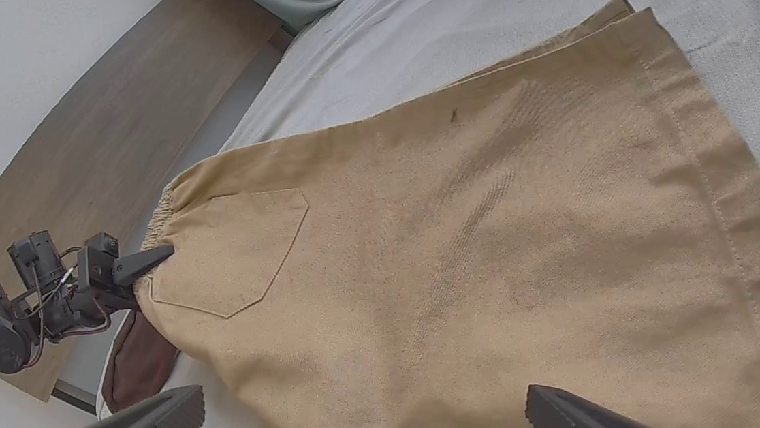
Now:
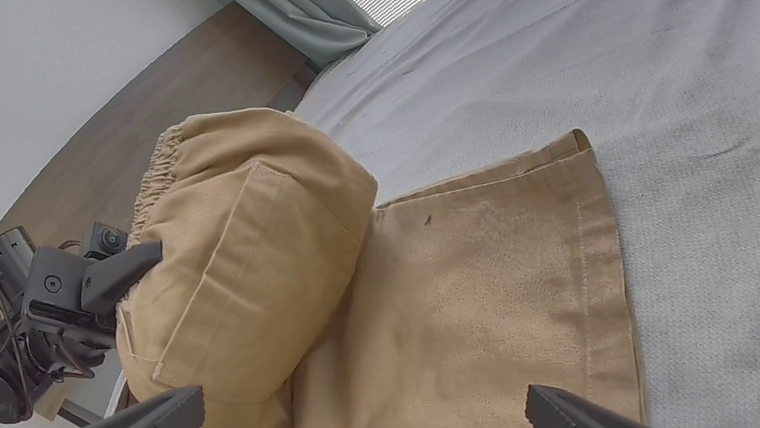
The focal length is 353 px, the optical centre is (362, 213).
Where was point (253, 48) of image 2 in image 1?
[228, 15]
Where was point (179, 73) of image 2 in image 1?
[153, 43]
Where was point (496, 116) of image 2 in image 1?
[467, 43]
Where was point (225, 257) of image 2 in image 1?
moved
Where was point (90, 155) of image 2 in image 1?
[67, 130]
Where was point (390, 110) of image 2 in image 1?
[364, 57]
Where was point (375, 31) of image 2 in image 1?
out of view
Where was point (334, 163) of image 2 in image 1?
moved
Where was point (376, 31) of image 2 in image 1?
out of view
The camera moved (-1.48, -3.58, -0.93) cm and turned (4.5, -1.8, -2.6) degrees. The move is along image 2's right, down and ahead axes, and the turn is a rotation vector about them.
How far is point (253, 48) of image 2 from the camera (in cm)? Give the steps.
Match in image 1: (228, 15)
Lens distortion: too large to triangulate
Estimated depth: about 125.0 cm
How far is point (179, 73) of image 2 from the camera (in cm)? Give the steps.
Match in image 1: (153, 43)
Lens distortion: too large to triangulate
Estimated depth: about 105.5 cm
